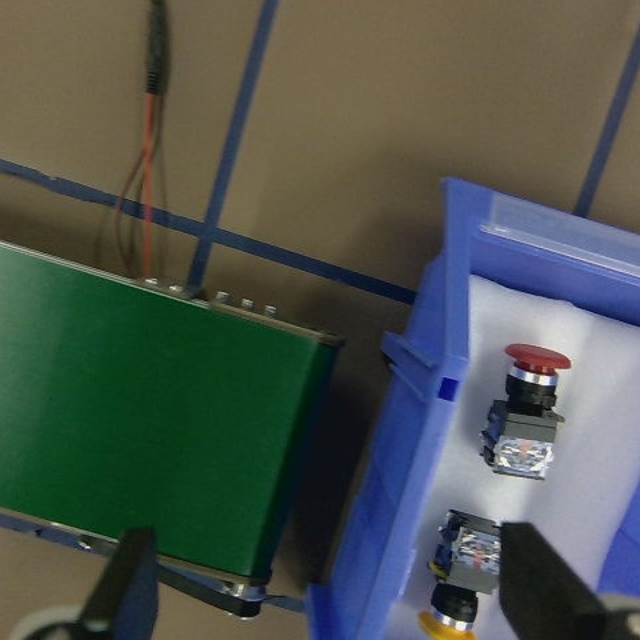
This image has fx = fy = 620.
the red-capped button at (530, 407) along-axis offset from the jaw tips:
21.9 cm
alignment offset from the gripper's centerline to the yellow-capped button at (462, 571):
10.2 cm right; 12.4 cm down
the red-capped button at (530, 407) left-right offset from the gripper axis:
14.1 cm right
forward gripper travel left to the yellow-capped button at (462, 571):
21.6 cm
